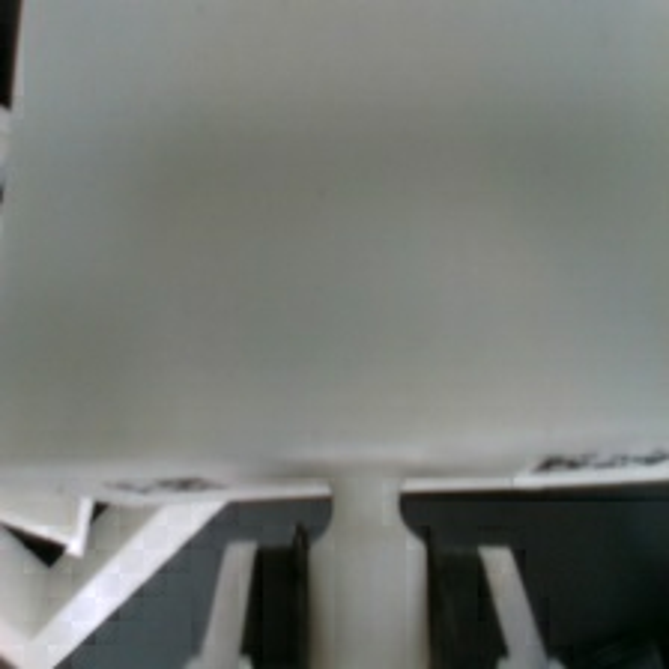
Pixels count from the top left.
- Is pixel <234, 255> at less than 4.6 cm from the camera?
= nope
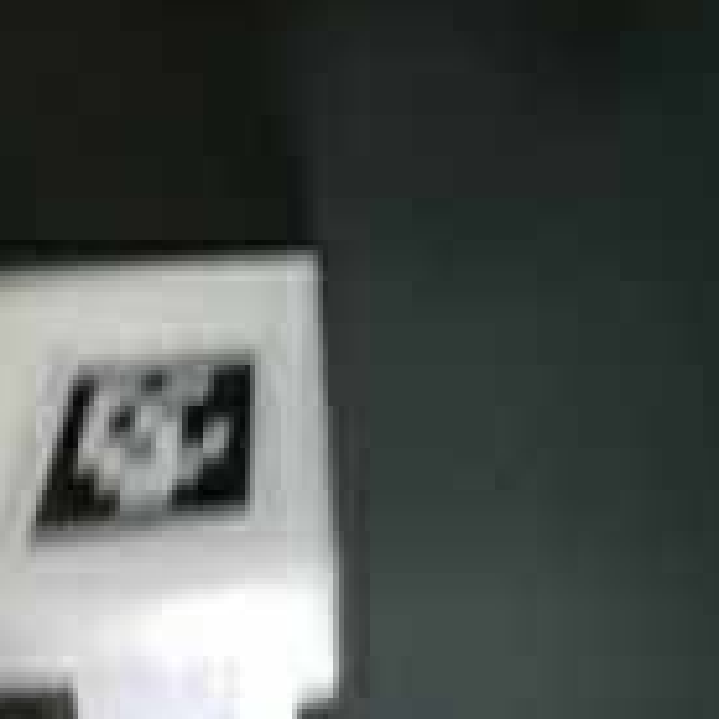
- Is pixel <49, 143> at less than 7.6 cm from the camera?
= nope
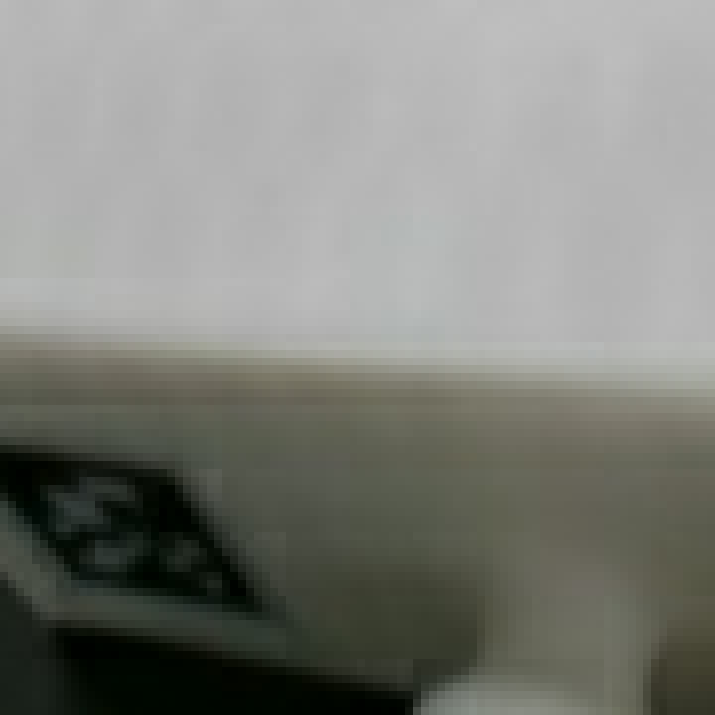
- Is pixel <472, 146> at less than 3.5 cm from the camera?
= nope
